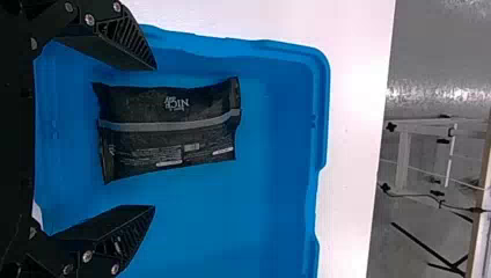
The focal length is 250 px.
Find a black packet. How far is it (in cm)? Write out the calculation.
Pixel: (168, 126)
Endpoints: (99, 133), (240, 119)
Size in the image = √((240 - 99)² + (133 - 119)²) = 142 px
True size ≈ 13.4 cm
Distance = focal length × true size / size in the image = 250 × 13.4 / 142 = 23.6 cm
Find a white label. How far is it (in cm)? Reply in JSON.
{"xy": [227, 150], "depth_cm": 27.0}
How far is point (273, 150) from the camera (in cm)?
30.9
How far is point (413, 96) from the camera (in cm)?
167.5
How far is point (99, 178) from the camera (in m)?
0.235
